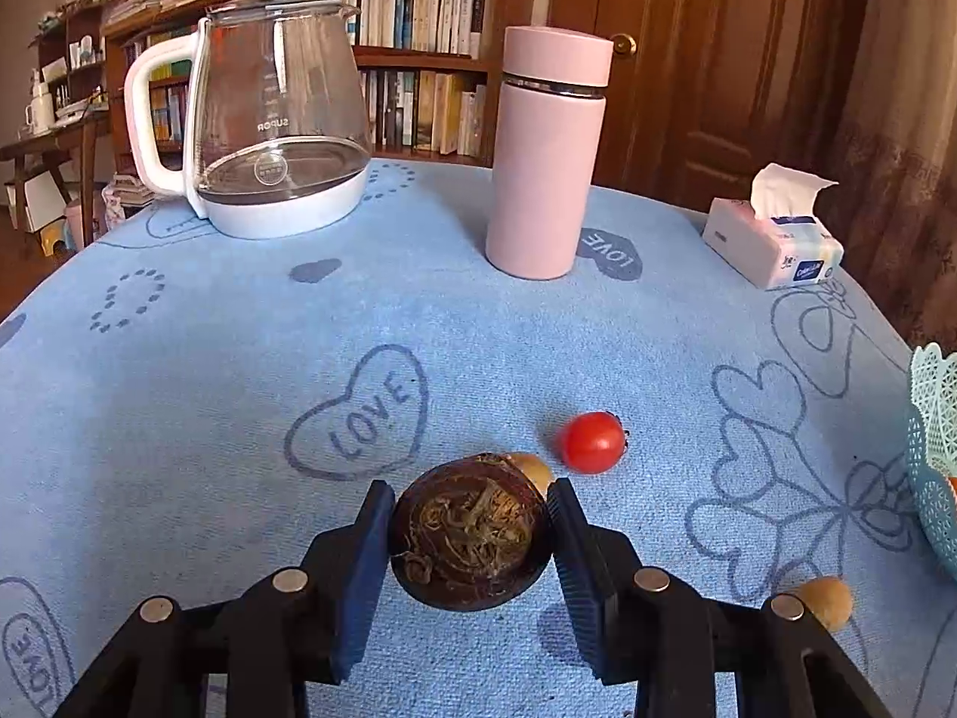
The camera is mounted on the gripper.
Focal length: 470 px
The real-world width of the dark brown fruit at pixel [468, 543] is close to 3.9 cm.
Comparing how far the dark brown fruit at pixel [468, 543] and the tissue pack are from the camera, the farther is the tissue pack.
